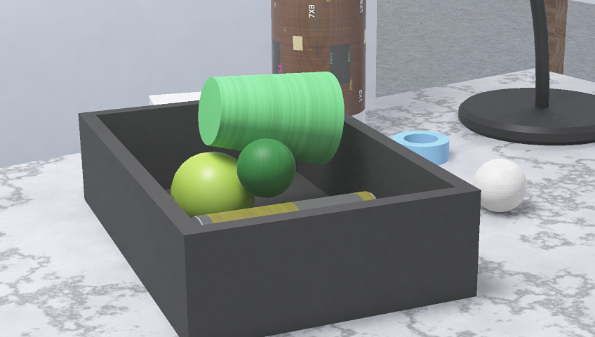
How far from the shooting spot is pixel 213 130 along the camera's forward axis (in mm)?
814

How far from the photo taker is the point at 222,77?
2.690ft

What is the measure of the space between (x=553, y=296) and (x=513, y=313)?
0.131 ft

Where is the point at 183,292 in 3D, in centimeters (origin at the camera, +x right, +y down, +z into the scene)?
(-6.8, 7.4, 67.1)

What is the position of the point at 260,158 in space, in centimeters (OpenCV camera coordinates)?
(-2.6, -0.7, 79.0)

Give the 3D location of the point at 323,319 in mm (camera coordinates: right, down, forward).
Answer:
(17, 95, 707)

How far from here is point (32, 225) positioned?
2.898 feet

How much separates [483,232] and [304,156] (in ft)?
0.493

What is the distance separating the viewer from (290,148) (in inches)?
32.65

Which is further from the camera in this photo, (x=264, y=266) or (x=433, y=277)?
(x=433, y=277)

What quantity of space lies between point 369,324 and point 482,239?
17.3 cm

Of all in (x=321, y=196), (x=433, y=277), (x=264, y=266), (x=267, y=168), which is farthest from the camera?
(x=321, y=196)

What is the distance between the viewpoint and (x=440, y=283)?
734 mm

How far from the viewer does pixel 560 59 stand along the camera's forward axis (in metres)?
3.064

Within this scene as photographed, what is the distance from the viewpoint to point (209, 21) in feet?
4.925

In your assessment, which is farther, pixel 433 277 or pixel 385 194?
pixel 385 194

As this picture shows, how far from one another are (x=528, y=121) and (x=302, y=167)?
250 mm

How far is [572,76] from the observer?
15.693ft

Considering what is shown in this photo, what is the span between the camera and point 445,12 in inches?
247.46

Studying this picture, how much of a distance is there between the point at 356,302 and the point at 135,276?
0.551ft

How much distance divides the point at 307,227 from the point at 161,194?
0.340ft

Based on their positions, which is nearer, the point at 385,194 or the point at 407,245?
the point at 407,245

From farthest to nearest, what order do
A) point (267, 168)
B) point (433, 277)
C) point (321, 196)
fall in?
point (321, 196) → point (267, 168) → point (433, 277)
